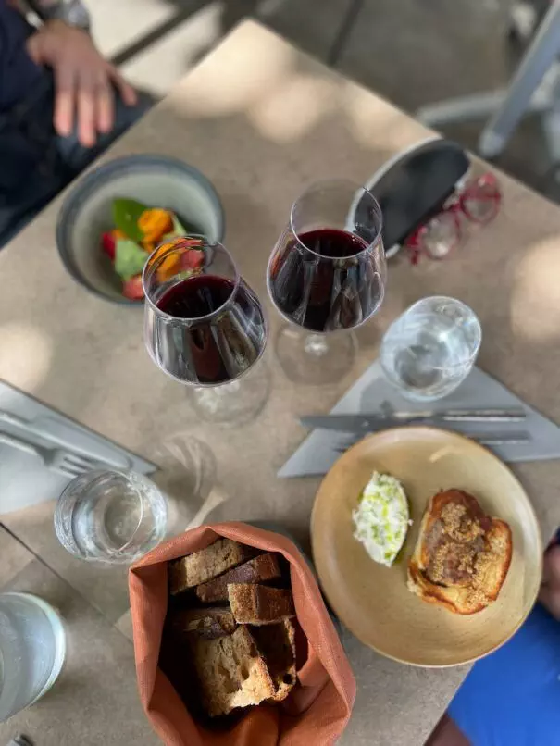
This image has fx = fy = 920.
Q: In this picture, how far from the camera is the wooden plate at (387,586)?
A: The wooden plate at (387,586) is at a depth of 762 millimetres.
Q: For this image, determine the depth of the white ceramic bowl at (136,186).
A: The z-distance from the camera to the white ceramic bowl at (136,186) is 842 millimetres.
Q: Is pixel (168,601) nearer than 400 millimetres to the camera or not?
A: No.
Q: Report the depth value at the crusty bread at (459,554).
A: The crusty bread at (459,554) sits 757 millimetres from the camera.
Q: Please report the distance between the lens and the cutlery set at (424,419).
A: The cutlery set at (424,419) lies at roughly 805 millimetres from the camera.
Q: Check: the water glass at (110,516) nearer than 1800 millimetres to camera?
A: Yes.
Q: pixel (495,613) vs pixel (263,230), which is further away
A: When pixel (495,613) and pixel (263,230) are compared by camera distance, the farther is pixel (263,230).
